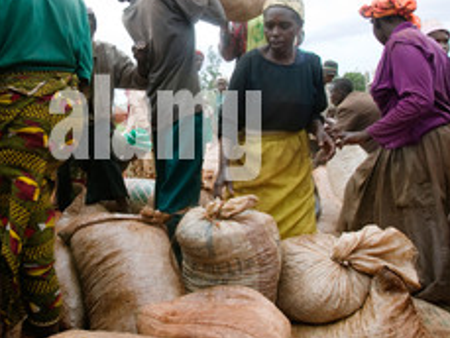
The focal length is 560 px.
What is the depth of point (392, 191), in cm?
291.6
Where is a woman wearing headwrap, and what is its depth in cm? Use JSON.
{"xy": [14, 93], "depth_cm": 195.5}
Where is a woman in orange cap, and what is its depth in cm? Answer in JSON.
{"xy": [409, 146], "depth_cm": 283.3}
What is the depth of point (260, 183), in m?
2.920
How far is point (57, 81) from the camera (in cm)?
203.2
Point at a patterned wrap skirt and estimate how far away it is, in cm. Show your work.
Location: (24, 191)
Opposite edges: (20, 73), (32, 323)
Span in pixels = sqrt((32 - 20)**2 + (323 - 73)**2) = 250 px
Actual span ~ 88.5 cm
Depth = focal length * actual span / span in pixels = 560 * 88.5 / 250 = 198.2 cm
